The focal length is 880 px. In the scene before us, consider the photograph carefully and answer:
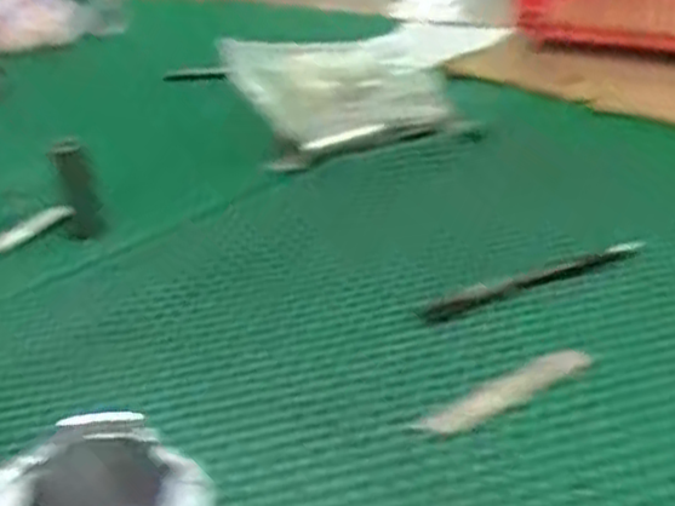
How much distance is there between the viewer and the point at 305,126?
742 millimetres

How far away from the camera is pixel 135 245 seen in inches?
26.72

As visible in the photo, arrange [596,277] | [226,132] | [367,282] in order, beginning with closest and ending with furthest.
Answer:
[596,277] → [367,282] → [226,132]

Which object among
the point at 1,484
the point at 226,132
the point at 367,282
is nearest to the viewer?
the point at 1,484

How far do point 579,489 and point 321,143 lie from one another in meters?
0.420

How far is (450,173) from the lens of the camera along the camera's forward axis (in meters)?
0.758

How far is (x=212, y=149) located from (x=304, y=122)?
27.27 inches

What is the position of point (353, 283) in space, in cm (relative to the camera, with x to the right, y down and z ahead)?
(1.3, 2.5, 71.8)

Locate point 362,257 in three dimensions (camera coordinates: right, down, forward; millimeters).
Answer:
(21, 3, 728)

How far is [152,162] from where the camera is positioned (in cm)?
132.5

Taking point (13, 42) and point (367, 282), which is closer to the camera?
point (367, 282)

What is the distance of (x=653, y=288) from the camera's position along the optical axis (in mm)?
537

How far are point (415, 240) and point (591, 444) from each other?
335 millimetres

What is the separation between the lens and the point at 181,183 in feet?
4.542

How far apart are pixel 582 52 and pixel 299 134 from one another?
34.9cm

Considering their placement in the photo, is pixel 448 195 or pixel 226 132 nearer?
pixel 448 195

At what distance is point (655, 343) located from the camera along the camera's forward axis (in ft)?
1.621

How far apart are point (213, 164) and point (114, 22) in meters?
0.345

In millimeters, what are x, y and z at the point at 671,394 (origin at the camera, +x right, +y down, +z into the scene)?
(172, 73, 454)

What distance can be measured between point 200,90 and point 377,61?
1.794 feet

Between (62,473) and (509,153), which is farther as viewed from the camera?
(509,153)

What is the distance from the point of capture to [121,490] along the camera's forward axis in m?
0.409

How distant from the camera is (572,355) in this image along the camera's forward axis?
0.485 metres
